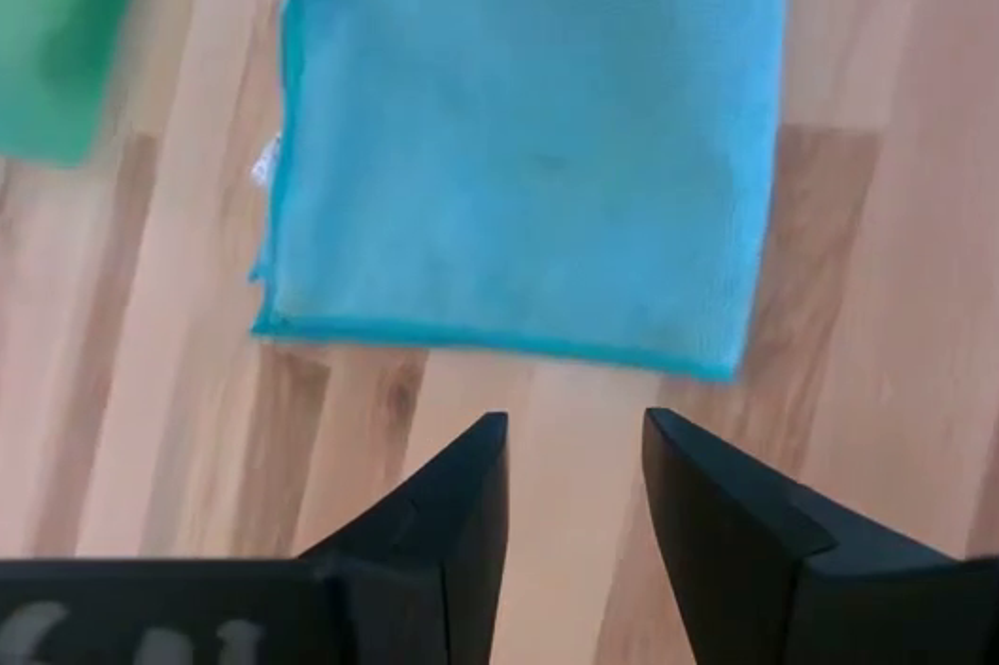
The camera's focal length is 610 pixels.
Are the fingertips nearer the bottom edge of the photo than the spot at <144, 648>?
No

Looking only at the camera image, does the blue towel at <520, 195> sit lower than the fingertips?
No

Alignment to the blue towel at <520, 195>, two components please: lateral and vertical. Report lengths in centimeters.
Left: 0.9cm, up: 2.8cm

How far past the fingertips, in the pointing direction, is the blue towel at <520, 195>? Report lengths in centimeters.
About 11.5cm

